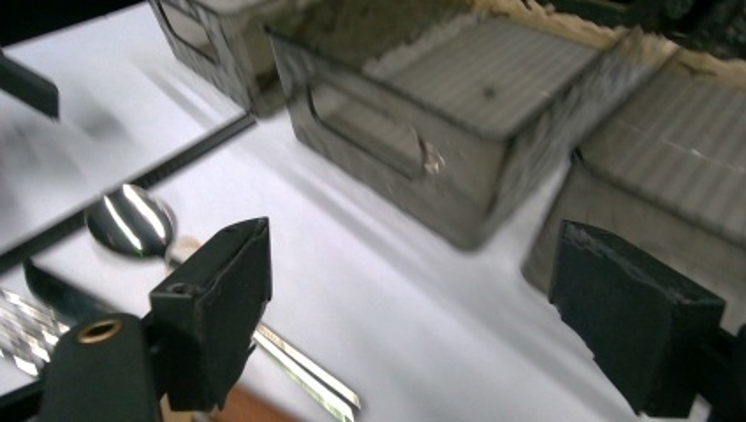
### How far from the camera would you say the spoon bowl is? A rough figure will do. Write numbers in words.
twenty centimetres

### How wide is the spoon bowl from the gripper's point of view? A rough figure will do. Write numbers in words.
four centimetres

